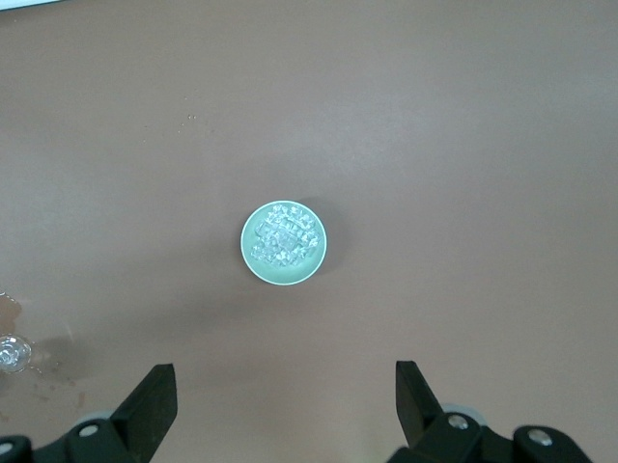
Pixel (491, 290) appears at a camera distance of 65.6 centimeters.
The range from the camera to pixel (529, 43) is 60.5 centimeters.
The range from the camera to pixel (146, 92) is 60.3 centimeters.
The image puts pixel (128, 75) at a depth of 59.9 centimeters.
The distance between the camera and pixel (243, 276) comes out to 64.4 centimeters.
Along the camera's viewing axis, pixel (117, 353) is 65.7 centimeters out.
